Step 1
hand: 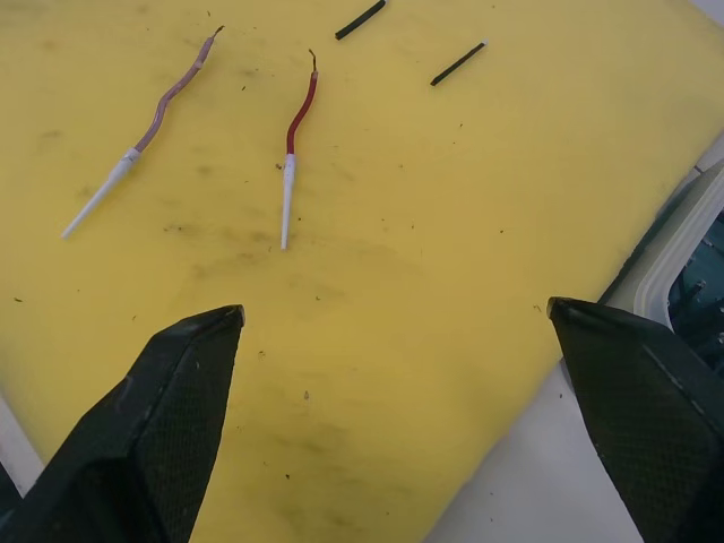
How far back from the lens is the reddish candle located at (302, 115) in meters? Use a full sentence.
The distance between the lens and the reddish candle located at (302, 115) is 0.207 m.
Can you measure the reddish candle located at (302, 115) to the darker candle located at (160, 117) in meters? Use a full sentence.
The estimated distance from the darker candle located at (160, 117) to the reddish candle located at (302, 115) is 0.062 m.
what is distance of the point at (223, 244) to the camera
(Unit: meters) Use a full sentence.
The point at (223, 244) lies at roughly 0.173 m from the camera.
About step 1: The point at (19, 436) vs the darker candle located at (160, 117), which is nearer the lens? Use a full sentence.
Comparing the point at (19, 436) and the darker candle located at (160, 117), the smaller distance from the camera belongs to the point at (19, 436).
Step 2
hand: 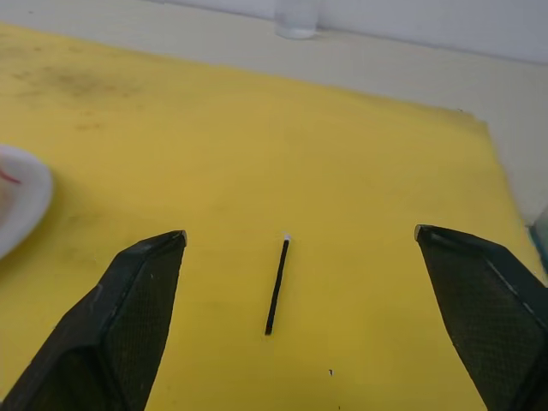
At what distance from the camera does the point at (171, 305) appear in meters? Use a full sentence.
From the lens, the point at (171, 305) is about 0.092 m away.
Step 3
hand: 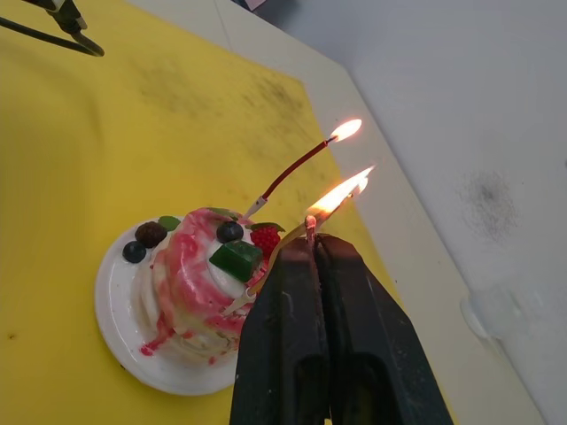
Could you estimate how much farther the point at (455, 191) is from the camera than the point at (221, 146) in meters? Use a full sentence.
Depth-wise, the point at (455, 191) exceeds the point at (221, 146) by 0.289 m.
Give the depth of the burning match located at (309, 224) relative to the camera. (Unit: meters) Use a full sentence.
Seen from the camera, the burning match located at (309, 224) lies at a depth of 0.107 m.
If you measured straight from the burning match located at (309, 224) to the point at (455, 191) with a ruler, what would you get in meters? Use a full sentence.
The direct distance between the burning match located at (309, 224) and the point at (455, 191) works out to 0.633 m.
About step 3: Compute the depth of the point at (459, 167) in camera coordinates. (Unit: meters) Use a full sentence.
The point at (459, 167) appears at a camera distance of 0.653 m.
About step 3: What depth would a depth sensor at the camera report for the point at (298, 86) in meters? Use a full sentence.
The point at (298, 86) appears at a camera distance of 0.576 m.
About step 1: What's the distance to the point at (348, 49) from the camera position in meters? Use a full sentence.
The distance from the camera to the point at (348, 49) is 0.235 m.
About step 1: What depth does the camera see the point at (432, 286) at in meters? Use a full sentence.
The point at (432, 286) appears at a camera distance of 0.185 m.
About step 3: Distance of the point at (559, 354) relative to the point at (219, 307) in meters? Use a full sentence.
The distance of the point at (219, 307) from the point at (559, 354) is about 0.578 m.
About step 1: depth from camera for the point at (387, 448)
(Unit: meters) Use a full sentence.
From where the picture was taken, the point at (387, 448) is about 0.154 m away.
